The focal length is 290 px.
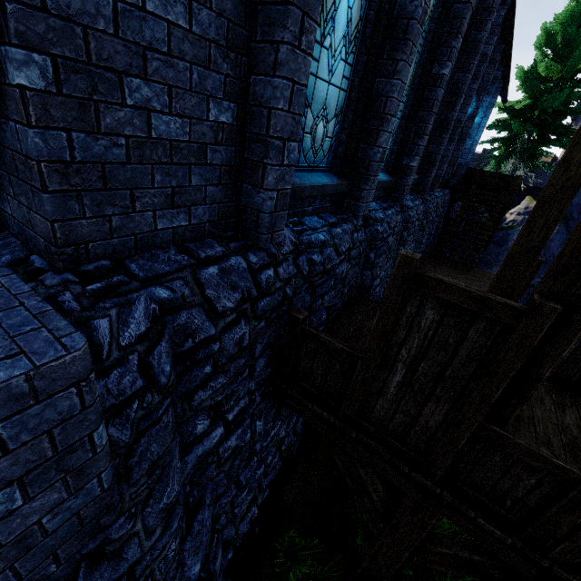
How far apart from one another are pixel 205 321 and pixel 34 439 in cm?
142

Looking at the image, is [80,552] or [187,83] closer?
[80,552]

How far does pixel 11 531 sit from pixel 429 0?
7124mm

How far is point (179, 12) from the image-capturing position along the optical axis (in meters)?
2.08

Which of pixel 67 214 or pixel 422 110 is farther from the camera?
pixel 422 110

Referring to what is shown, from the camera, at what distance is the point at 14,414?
119 cm

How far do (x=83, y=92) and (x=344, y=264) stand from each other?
425 centimetres

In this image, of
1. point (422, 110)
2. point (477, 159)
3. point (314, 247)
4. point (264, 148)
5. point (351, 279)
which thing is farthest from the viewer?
point (477, 159)

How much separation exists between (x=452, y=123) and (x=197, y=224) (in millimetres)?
9934

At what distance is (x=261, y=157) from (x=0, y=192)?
7.25 ft

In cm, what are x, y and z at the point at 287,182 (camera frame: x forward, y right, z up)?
(323, -4, 120)

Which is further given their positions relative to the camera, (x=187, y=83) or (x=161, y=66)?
(x=187, y=83)

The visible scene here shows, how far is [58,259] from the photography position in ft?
6.82

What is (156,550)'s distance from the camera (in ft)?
7.62

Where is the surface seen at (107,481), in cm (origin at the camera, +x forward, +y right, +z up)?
(179, -113, -118)

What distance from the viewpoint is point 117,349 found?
1896 millimetres

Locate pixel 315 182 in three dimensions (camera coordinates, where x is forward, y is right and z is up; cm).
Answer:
(430, 37, 161)

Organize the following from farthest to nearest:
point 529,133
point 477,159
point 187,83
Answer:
point 477,159 > point 529,133 > point 187,83

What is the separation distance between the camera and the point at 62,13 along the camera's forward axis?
1.61 meters

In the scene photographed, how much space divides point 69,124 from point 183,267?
1248 mm

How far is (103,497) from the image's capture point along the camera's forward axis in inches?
71.9

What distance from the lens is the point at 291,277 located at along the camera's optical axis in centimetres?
395

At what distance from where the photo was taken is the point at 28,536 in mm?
1477
